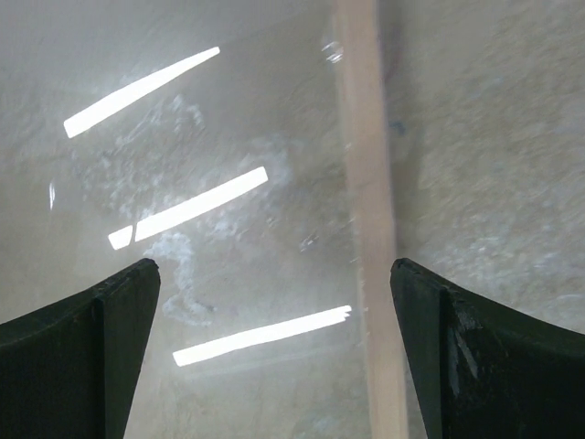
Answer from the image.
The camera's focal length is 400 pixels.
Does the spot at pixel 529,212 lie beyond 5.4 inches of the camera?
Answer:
yes
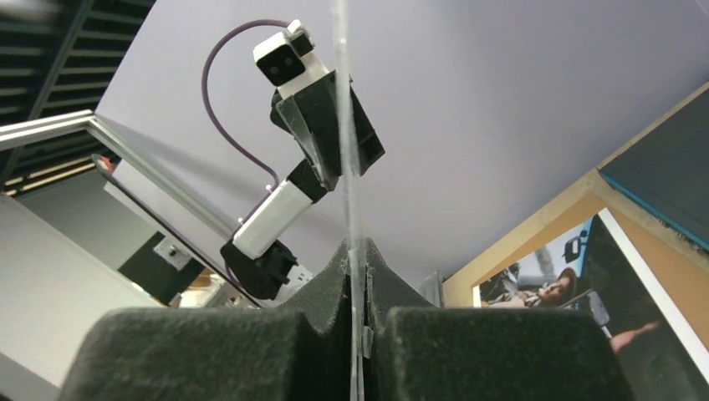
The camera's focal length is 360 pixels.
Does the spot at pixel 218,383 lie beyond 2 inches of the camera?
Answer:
no
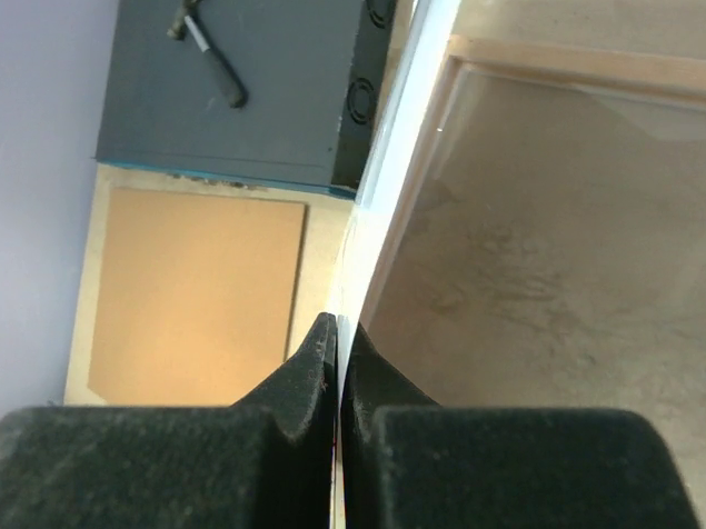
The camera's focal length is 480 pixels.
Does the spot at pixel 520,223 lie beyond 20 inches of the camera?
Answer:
no
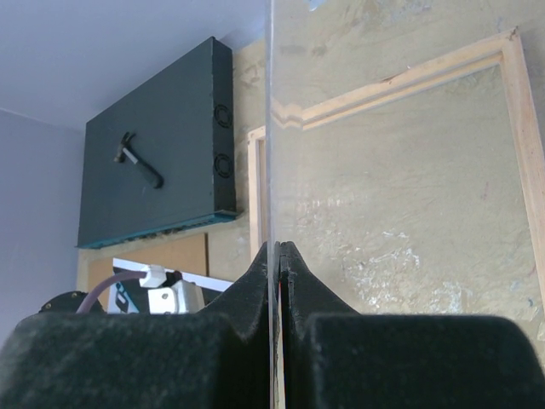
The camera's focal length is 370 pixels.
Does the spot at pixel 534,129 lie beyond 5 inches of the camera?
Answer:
yes
